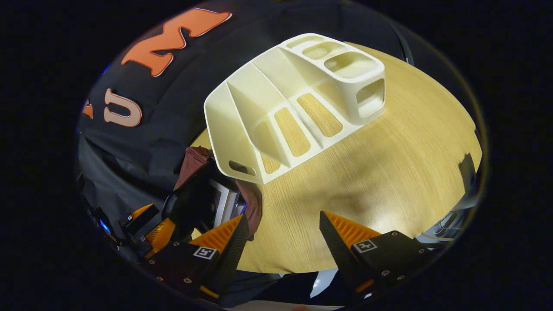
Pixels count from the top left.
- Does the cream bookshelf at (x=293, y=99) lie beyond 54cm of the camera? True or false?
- false
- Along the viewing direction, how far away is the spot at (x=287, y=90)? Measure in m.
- 0.335m
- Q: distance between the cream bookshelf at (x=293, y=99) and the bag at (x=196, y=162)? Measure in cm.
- 37.2cm
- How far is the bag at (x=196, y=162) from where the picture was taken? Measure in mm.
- 399mm
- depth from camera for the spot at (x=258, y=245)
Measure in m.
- 0.288m
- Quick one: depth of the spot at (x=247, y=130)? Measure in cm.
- 22.6cm
